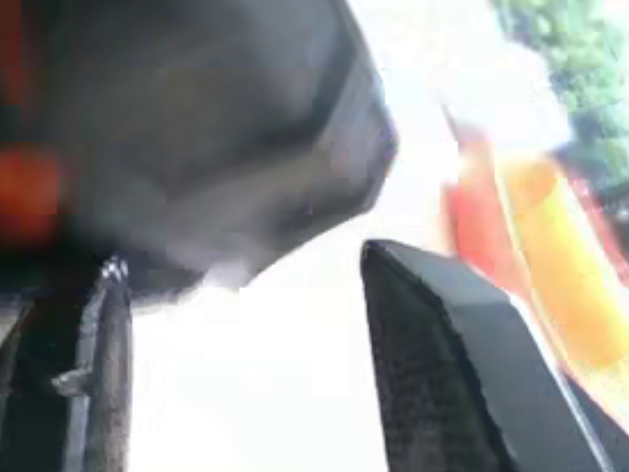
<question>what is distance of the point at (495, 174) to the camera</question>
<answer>15.0 inches</answer>
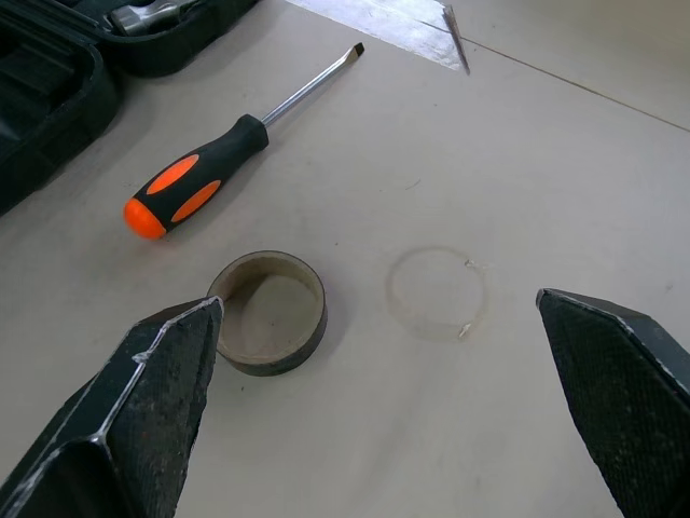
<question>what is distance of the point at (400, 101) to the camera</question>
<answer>9.4 inches</answer>
